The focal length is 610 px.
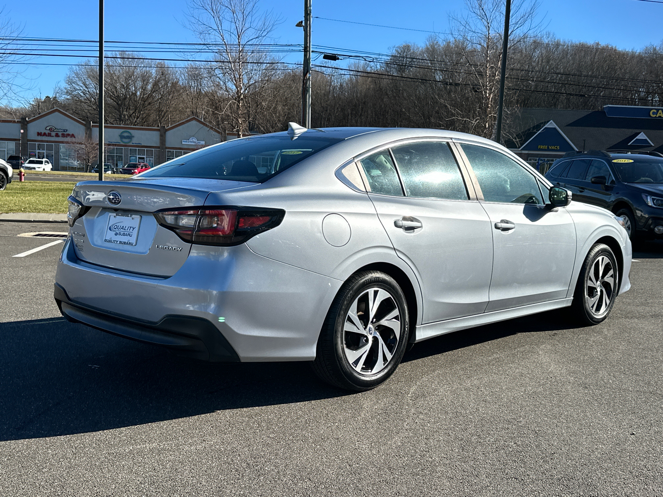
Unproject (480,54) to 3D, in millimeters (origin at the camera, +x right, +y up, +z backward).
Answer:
(8928, 11667, -36781)

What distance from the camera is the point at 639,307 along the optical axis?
21.3ft

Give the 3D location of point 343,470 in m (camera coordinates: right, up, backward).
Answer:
(0.06, -1.01, -2.79)

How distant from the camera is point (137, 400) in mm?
3539

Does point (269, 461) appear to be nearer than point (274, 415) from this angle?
Yes

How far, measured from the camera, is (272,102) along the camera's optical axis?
38.4 m

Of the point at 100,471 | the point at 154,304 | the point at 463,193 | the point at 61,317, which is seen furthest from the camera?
the point at 61,317

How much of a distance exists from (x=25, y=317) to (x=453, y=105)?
5480 centimetres

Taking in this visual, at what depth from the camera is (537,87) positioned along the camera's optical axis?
7544 centimetres

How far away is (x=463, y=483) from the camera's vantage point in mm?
2684

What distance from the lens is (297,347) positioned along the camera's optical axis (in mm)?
3398

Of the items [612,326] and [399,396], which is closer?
[399,396]

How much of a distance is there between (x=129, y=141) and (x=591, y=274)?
7194 cm

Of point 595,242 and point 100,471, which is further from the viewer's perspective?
point 595,242

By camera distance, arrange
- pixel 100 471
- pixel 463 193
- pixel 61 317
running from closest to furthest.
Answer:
1. pixel 100 471
2. pixel 463 193
3. pixel 61 317

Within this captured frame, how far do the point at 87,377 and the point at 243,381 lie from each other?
999 millimetres

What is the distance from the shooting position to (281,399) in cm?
364

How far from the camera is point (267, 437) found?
311cm

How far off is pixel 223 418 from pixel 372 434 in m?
0.82

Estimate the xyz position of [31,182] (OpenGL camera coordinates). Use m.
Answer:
(-15.19, 3.35, -31.02)

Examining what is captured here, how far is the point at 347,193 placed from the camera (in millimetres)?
3674

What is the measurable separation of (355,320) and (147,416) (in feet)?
4.20

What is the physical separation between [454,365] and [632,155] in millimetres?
9963
